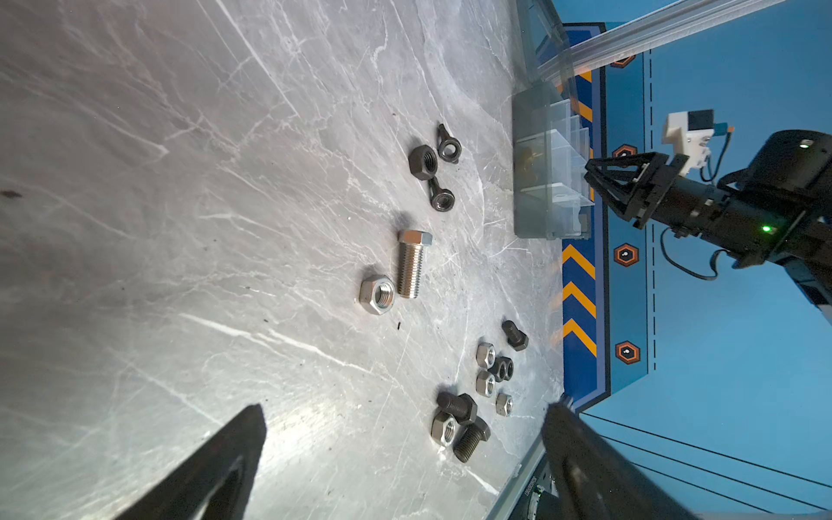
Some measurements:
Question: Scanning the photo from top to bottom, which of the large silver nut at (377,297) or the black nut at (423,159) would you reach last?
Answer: the large silver nut

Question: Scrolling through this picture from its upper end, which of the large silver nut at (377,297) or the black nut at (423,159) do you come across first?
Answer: the black nut

